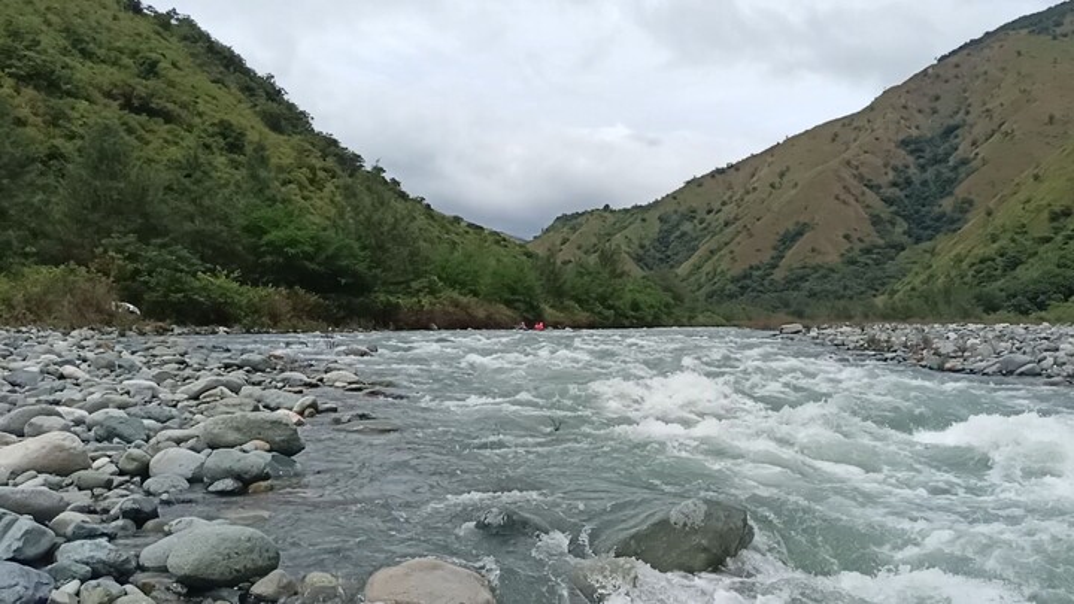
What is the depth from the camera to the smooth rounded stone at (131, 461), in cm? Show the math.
Edge pixels: (116, 462), (150, 462)
Real size across the view ≈ 34.7 cm
Apparent size = 150 - 116 = 34 px
Focal length ≈ 730 px
Distance from the camera = focal length · real size / apparent size = 730 · 34.7 / 34 = 745.0 cm
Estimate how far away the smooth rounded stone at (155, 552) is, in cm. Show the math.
Edge pixels: (140, 565), (177, 535)
Real size across the view ≈ 35.3 cm
Apparent size = √((177 - 140)² + (565 - 535)²) = 48 px
Distance from the camera = focal length · real size / apparent size = 730 · 35.3 / 48 = 536.9 cm
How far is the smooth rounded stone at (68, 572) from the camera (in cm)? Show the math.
Edge pixels: (46, 572), (90, 568)
Real size across the view ≈ 29.9 cm
Apparent size = √((90 - 46)² + (572 - 568)²) = 44 px
Distance from the camera = focal length · real size / apparent size = 730 · 29.9 / 44 = 496.1 cm
